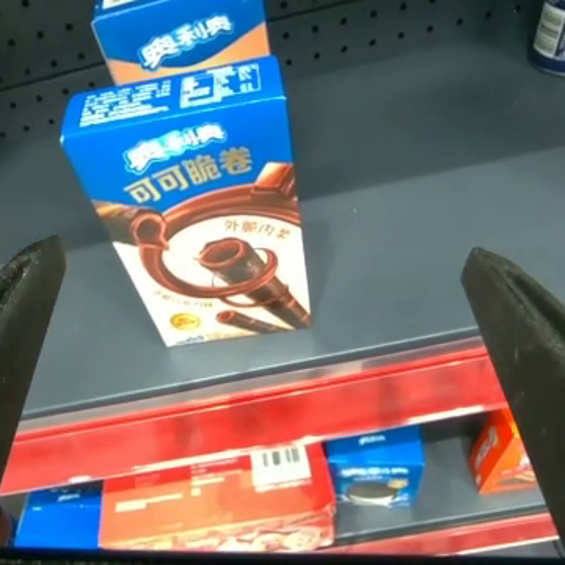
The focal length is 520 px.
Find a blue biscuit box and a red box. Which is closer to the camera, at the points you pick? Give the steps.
Blue biscuit box: at (176, 140), depth: about 19.6 cm
Red box: at (245, 503), depth: about 51.3 cm
Compare the depths: 19.6 < 51.3
Closer to the camera: blue biscuit box
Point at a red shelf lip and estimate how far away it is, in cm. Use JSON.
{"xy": [430, 383], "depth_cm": 28.3}
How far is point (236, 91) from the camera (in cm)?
19.0
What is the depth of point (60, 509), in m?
0.609
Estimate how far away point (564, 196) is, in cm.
32.8
